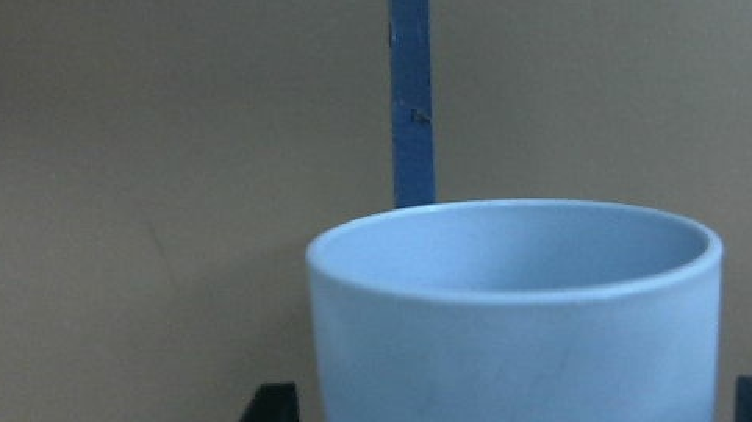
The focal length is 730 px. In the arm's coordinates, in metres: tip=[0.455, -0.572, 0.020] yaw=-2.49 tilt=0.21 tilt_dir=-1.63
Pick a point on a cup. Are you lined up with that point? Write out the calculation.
Cup: at (515, 349)
Where the gripper would land: (512, 398)
Offset right in the image ≈ -0.011 m
Offset up in the image ≈ 0.023 m
Image right, in the arm's axes = (cos(yaw), sin(yaw)) = (cos(-2.49), sin(-2.49)) = (-0.795, -0.606)
Image up, in the arm's axes = (-sin(yaw), cos(yaw)) = (0.606, -0.795)
Move = offset right · image right + offset up · image up = -0.011 · (-0.795, -0.606) + 0.023 · (0.606, -0.795) = (0.023, -0.012) m
Goal = tip + move = (0.455, -0.572) + (0.023, -0.012) = (0.478, -0.584) m
Length of the move = √(0.023² + (-0.012)²) = 0.026 m
Lined up (within 0.02 m)? 0.026 ≥ 0.02, so no
